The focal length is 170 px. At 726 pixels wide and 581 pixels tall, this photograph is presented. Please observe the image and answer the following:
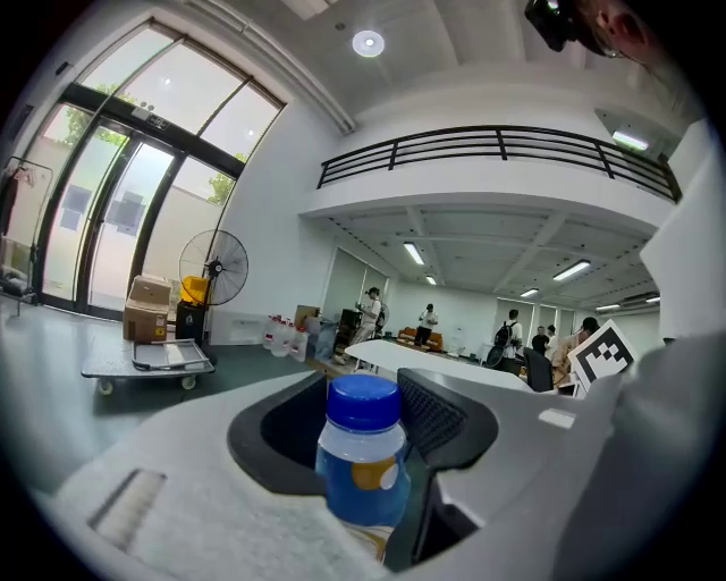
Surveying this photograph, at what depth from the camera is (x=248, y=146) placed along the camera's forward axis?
214.6 cm

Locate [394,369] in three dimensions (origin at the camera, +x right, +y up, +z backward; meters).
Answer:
(0.175, -0.453, -0.893)

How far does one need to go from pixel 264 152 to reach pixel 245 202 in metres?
0.99

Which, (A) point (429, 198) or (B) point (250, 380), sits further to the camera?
(A) point (429, 198)

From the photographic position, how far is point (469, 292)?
20.087 feet

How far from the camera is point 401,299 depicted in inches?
292.40

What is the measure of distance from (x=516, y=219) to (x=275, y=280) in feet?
13.11

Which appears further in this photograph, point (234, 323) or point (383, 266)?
point (383, 266)

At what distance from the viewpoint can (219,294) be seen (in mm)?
1678

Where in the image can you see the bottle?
(361, 468)

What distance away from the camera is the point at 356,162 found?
2.79 metres

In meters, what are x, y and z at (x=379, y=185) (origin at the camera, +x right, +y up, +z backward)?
(0.225, 1.387, -2.111)

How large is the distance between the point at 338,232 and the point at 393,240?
1.32 metres

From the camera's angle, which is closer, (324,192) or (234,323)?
(234,323)

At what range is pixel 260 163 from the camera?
223.3 cm

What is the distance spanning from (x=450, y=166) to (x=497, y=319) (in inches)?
250.83

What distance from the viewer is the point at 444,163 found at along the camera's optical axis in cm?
166.1

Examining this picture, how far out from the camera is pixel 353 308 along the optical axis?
5283mm
